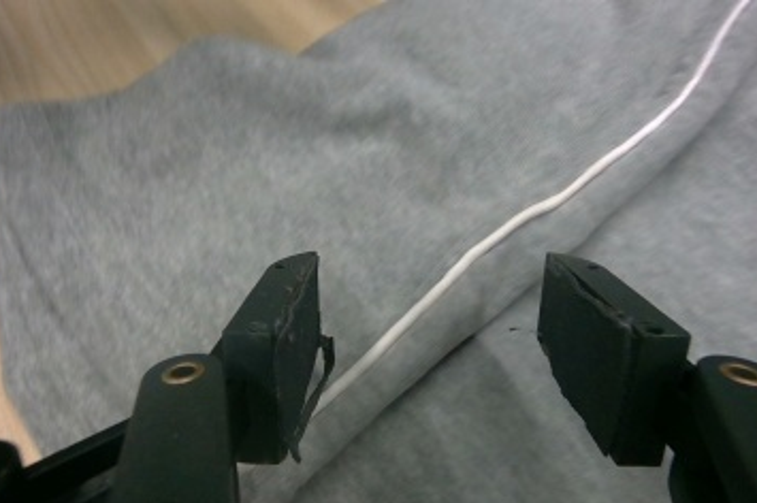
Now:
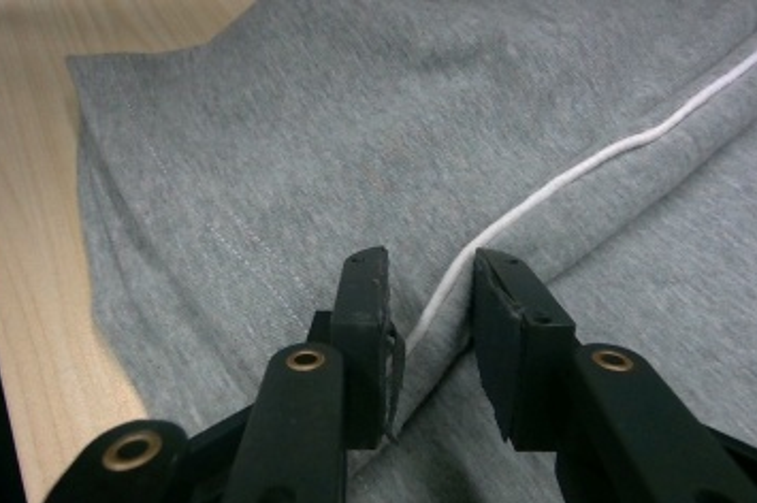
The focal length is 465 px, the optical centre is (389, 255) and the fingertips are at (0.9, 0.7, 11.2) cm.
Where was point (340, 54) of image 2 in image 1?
[255, 114]
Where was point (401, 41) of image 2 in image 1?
[314, 104]
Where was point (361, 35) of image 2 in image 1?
[275, 96]
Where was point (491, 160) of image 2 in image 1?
[399, 220]
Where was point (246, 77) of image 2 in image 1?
[163, 133]
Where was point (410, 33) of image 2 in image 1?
[322, 96]
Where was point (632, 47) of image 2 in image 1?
[532, 109]
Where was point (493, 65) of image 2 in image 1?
[400, 130]
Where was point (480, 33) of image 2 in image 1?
[388, 99]
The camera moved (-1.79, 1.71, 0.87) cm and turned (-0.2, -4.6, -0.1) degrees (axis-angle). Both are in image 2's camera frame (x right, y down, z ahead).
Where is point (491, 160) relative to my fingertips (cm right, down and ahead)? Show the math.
Same point in image 1: (399, 220)
Lens distortion: small
With the camera's turn undone = (399, 220) rotated by (0.2, 4.6, 0.1) degrees = (437, 218)
Disparity in y = 218 - 160 = 58 px
Pixels from centre = 218 - 255 = -37 px
Depth = (focal length * move down - pixels from centre * move ahead) / disparity = (465 * 1.71 - (-37) * 0.87) / 58 = (795.15 - (-32.19)) / 58 = 827.34 / 58 = 14.3 cm
Right of the camera = (x - centre x) * depth / focal length = (491 - 389) * 14.3 / 465 = 3.1 cm
Down from the camera = (y - centre y) * depth / focal length = (160 - 255) * 14.3 / 465 = -2.9 cm
From the fingertips = (right, down, depth) - fingertips = (3.1, -2.9, 14.3) - (0.9, 0.7, 11.2) = (2.2, -3.6, 3.1) cm
Is that point where the fingertips would close? no
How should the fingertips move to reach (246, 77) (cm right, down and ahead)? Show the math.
Same point in image 1: (163, 133)
Lens distortion: small
With the camera's turn undone = (163, 133) rotated by (0.2, 4.6, 0.1) degrees = (208, 135)
Disparity in y = 135 - 77 = 58 px
Pixels from centre = 135 - 255 = -120 px
Depth = (focal length * move down - pixels from centre * move ahead) / disparity = (465 * 1.71 - (-120) * 0.87) / 58 = (795.15 - (-104.4)) / 58 = 899.55 / 58 = 15.5 cm
Right of the camera = (x - centre x) * depth / focal length = (246 - 389) * 15.5 / 465 = -4.8 cm
Down from the camera = (y - centre y) * depth / focal length = (77 - 255) * 15.5 / 465 = -5.9 cm
From the fingertips = (right, down, depth) - fingertips = (-4.8, -5.9, 15.5) - (0.9, 0.7, 11.2) = (-5.7, -6.6, 4.3) cm
Is that point where the fingertips would close? no
